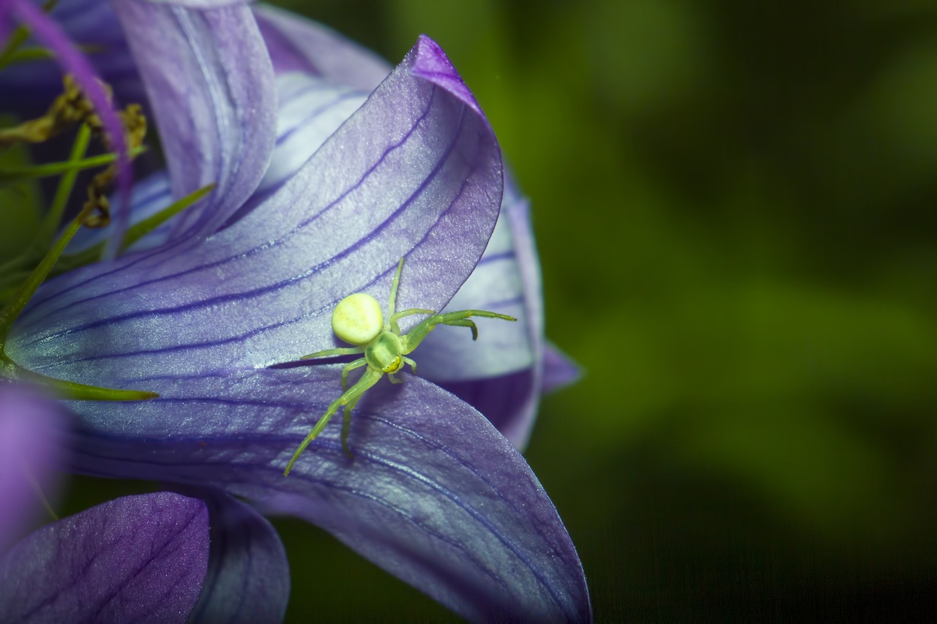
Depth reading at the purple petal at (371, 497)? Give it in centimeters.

7.6 centimeters or so.

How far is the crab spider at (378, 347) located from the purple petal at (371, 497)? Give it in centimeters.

0.9 centimeters

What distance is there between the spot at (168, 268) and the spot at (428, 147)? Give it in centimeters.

About 1.7 centimeters, straight-line.

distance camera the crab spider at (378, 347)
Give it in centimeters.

Around 7.4 centimeters.

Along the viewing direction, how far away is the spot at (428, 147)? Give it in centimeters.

It's about 7.3 centimeters away.

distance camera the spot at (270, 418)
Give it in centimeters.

Its depth is about 7.5 centimeters.

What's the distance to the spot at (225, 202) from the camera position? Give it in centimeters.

Somewhere near 7.9 centimeters.

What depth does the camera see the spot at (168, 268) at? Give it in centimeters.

The camera is 7.7 centimeters from the spot at (168, 268).

